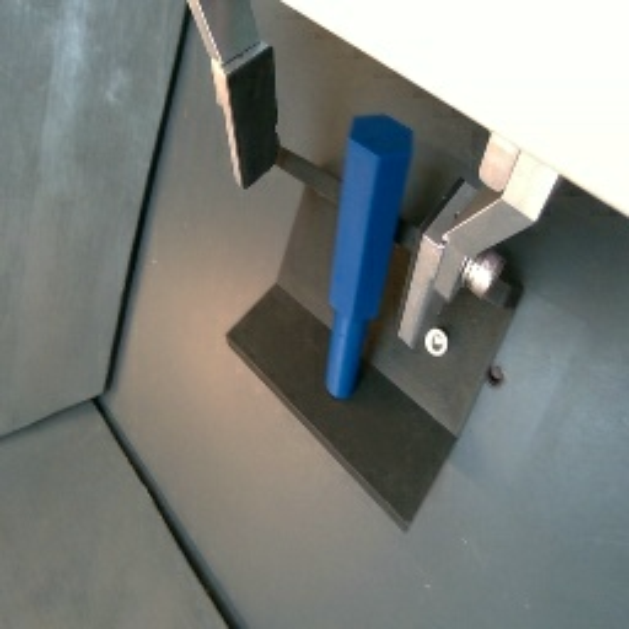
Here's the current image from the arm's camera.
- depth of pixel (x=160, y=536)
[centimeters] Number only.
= 29.6
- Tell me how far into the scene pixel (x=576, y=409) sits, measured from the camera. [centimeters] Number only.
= 15.5
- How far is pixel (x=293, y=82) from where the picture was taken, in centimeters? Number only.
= 23.2
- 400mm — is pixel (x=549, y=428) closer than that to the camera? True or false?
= True
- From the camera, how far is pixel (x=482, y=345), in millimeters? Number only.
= 168
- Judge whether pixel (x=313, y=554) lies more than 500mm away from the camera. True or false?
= False
